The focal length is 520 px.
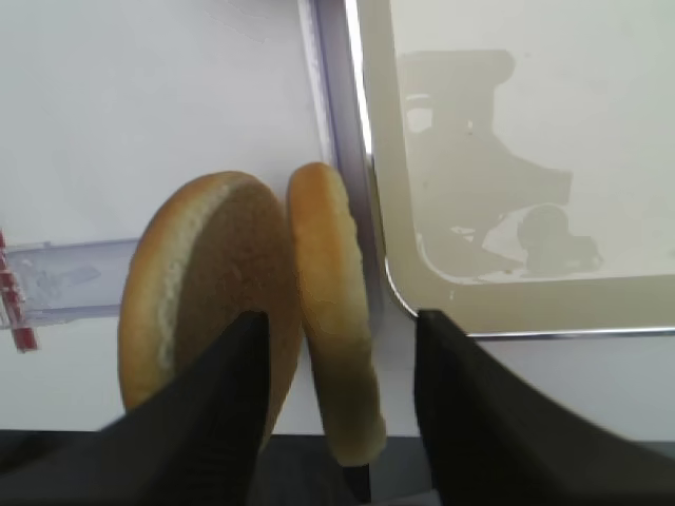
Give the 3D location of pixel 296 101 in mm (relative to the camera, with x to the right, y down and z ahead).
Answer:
(-16, -47, 193)

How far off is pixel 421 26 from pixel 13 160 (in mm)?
179

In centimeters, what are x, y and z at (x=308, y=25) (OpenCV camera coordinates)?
(-1.1, -7.2, 18.4)

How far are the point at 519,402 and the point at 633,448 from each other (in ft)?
0.055

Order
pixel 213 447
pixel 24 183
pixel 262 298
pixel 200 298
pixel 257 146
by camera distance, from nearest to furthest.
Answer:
pixel 213 447
pixel 200 298
pixel 262 298
pixel 257 146
pixel 24 183

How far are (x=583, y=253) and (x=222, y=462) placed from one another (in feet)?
0.499

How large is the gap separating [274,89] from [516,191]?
0.096 metres

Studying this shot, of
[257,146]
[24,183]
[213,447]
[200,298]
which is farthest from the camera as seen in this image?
[24,183]

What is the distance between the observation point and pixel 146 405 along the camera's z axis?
7.8cm

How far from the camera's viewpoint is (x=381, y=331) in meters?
0.213

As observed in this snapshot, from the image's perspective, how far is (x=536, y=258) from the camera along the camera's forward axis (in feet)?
0.623

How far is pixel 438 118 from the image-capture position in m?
0.183

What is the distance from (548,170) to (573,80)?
3.0cm

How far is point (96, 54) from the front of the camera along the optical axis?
0.666ft

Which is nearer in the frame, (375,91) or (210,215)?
(210,215)

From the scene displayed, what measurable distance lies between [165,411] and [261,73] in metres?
0.144

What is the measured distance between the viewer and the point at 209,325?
0.463ft

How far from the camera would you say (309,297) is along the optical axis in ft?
0.397

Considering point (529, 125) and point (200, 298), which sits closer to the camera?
point (200, 298)

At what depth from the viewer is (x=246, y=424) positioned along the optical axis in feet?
0.321

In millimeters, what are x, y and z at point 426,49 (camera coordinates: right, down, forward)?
(30, -61, 177)

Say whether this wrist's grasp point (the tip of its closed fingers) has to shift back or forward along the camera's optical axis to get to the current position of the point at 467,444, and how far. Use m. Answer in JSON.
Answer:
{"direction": "back", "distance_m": 0.041}

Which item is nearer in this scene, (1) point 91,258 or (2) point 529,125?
(2) point 529,125

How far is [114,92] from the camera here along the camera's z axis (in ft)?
0.676

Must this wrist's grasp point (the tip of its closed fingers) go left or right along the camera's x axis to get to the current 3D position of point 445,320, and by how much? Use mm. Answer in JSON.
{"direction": "right", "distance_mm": 22}

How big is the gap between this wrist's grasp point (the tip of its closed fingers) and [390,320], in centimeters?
9.2

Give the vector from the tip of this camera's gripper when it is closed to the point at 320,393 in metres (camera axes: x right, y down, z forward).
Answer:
(-0.006, 0.012, 0.004)
